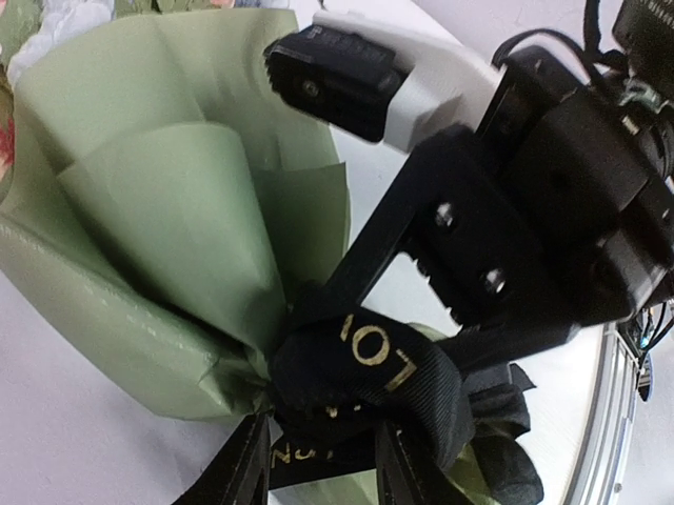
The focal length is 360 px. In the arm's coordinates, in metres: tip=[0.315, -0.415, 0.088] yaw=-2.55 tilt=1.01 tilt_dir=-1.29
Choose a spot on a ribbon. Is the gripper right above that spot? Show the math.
Ribbon: pixel (390, 367)
Spot straight below the gripper: (329, 427)
Offset right in the image ~ 0.003 m
Offset up in the image ~ 0.014 m
Image right, in the arm's axes = (cos(yaw), sin(yaw)) = (cos(-2.55), sin(-2.55)) = (-0.830, -0.558)
Image up, in the arm's axes = (-sin(yaw), cos(yaw)) = (0.558, -0.830)
Move = offset right * image right + offset up * image up = 0.003 * (-0.830, -0.558) + 0.014 * (0.558, -0.830) = (0.005, -0.013) m
New position = tip + move = (0.315, -0.415) + (0.005, -0.013) = (0.320, -0.428) m
Distance to move = sqrt(0.005**2 + (-0.013)**2) = 0.014 m
Lined up (within 0.02 m)? 0.014 < 0.02, so yes
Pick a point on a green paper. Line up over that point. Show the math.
Green paper: pixel (158, 209)
Spot straight below the gripper: (329, 427)
Offset right in the image ~ -0.057 m
Offset up in the image ~ 0.062 m
Image right, in the arm's axes = (cos(yaw), sin(yaw)) = (cos(-2.55), sin(-2.55)) = (-0.830, -0.558)
Image up, in the arm's axes = (-sin(yaw), cos(yaw)) = (0.558, -0.830)
Move = offset right * image right + offset up * image up = -0.057 * (-0.830, -0.558) + 0.062 * (0.558, -0.830) = (0.082, -0.020) m
New position = tip + move = (0.315, -0.415) + (0.082, -0.020) = (0.397, -0.435) m
Distance to move = sqrt(0.082**2 + (-0.020)**2) = 0.084 m
Already lined up (within 0.02 m)? 0.084 >= 0.02, so no
